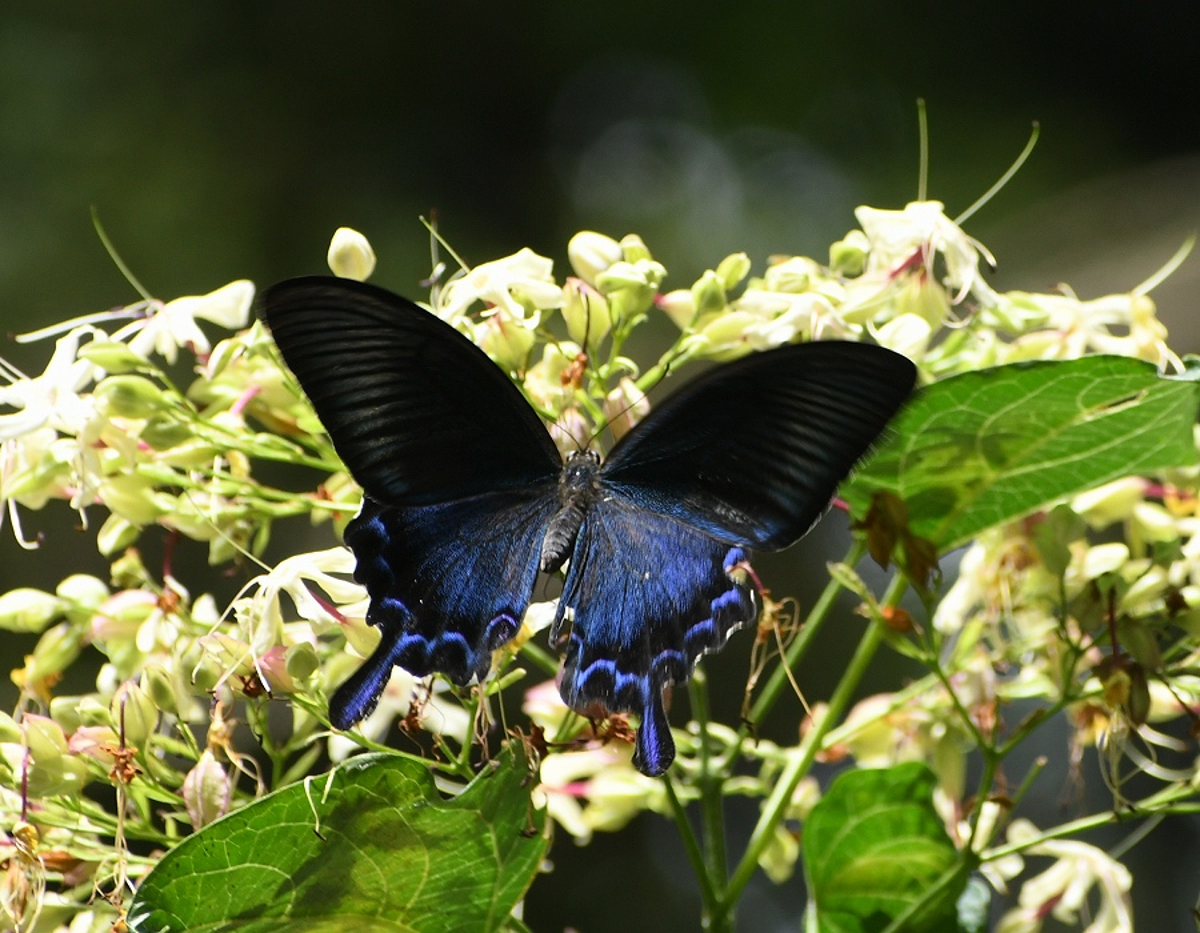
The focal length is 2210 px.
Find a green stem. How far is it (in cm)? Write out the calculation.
Location: (710, 793)
Edges: (696, 668), (720, 927)
Apparent size = √((720 − 696)² + (927 − 668)²) = 260 px
Physical size ≈ 4.0 cm
Distance from the camera = focal length × physical size ÷ apparent size = 2210 × 4.0 ÷ 260 = 34.0 cm
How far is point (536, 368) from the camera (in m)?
0.352
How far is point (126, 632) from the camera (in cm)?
34.1
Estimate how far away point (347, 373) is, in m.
0.319
